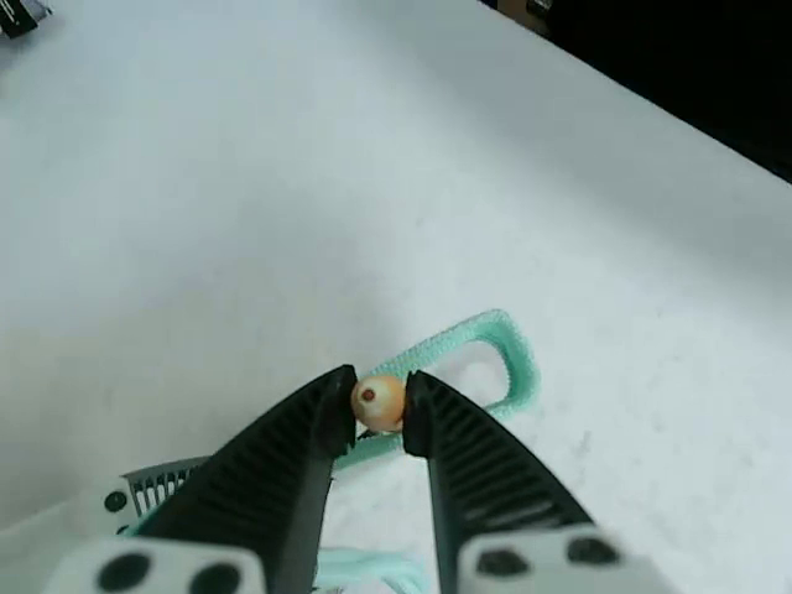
### The orange pen: how wide in cm?
1.2 cm

